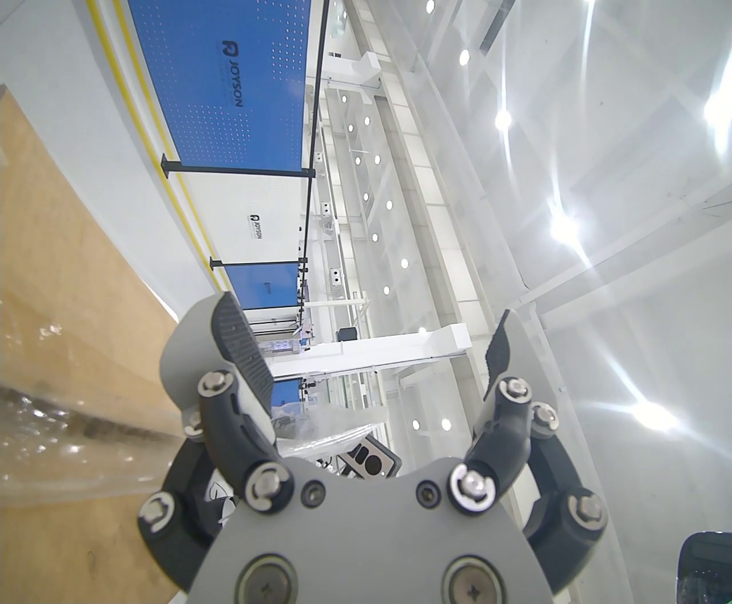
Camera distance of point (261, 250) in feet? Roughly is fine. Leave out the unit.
10

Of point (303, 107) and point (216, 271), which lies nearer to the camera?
point (303, 107)

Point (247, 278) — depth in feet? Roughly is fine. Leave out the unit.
12

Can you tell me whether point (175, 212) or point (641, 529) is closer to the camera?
point (175, 212)

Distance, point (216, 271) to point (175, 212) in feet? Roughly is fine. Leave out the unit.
4

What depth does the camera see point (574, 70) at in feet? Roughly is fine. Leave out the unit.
11

